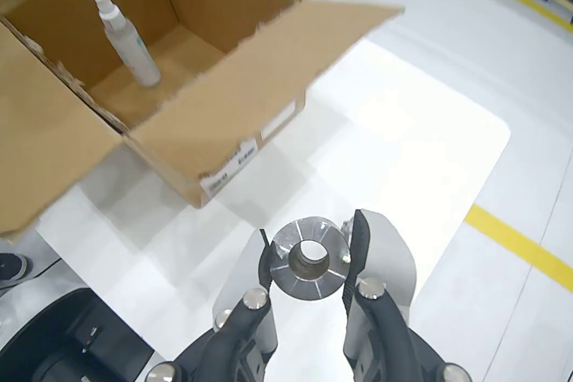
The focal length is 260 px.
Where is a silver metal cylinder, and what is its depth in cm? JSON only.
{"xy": [328, 272], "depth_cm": 11.1}
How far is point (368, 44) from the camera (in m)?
0.472
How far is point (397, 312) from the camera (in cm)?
8.1
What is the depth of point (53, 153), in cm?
20.4
